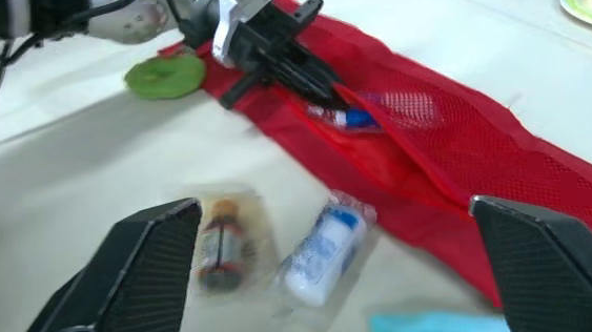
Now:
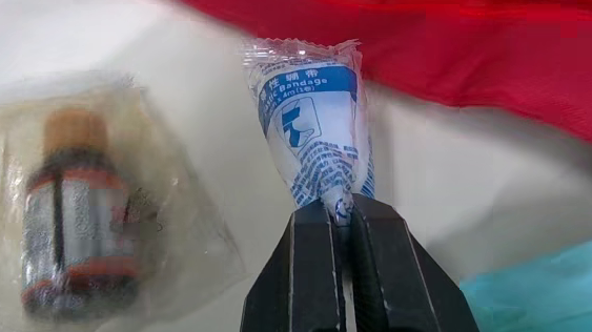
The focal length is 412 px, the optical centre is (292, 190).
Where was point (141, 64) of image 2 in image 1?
[266, 184]
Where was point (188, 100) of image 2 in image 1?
[285, 208]
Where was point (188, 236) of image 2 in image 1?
[269, 268]
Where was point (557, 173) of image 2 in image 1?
[450, 290]
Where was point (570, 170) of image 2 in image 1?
[458, 290]
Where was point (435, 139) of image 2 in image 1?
[397, 258]
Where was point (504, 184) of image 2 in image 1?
[422, 287]
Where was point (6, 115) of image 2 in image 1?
[199, 191]
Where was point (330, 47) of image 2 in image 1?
[357, 202]
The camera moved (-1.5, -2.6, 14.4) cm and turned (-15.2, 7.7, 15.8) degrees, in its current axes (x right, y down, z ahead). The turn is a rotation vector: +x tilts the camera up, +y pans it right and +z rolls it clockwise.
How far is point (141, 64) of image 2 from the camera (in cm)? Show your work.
In image 1: (266, 184)
Lens distortion: small
With the camera's turn undone = (266, 184) rotated by (15.2, -7.7, -15.8) degrees = (192, 88)
Parallax in x = 192 - 141 = 51 px
Pixels from centre = 192 - 292 = -100 px
Depth = (focal length * move right - pixels from centre * move ahead) / parallax = (412 * (-1.5) - (-100) * 14.4) / 51 = (-618 - (-1440)) / 51 = 822 / 51 = 16.1 cm
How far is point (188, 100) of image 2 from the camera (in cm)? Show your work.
In image 1: (285, 208)
Lens distortion: small
With the camera's turn undone = (285, 208) rotated by (15.2, -7.7, -15.8) degrees = (219, 107)
Parallax in x = 219 - 188 = 31 px
Pixels from centre = 219 - 292 = -73 px
Depth = (focal length * move right - pixels from centre * move ahead) / parallax = (412 * (-1.5) - (-73) * 14.4) / 31 = (-618 - (-1051.2)) / 31 = 433.2 / 31 = 14.0 cm
